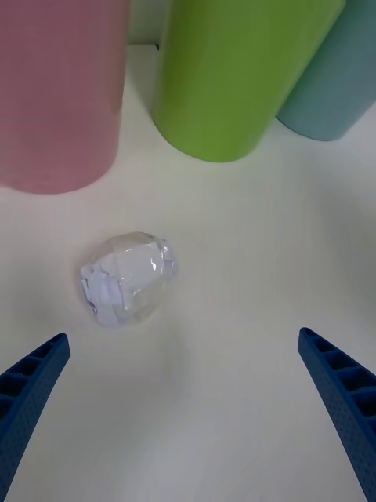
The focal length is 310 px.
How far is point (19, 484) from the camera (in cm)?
19.7
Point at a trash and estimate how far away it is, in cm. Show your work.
Location: (128, 277)
Edge pixels: (92, 313), (165, 240)
Apparent size = √((165 - 92)² + (313 - 240)²) = 103 px
Real size ≈ 7.8 cm
Distance = focal length × real size / apparent size = 310 × 7.8 / 103 = 23.5 cm
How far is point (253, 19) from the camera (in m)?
0.24
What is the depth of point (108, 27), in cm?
20.2
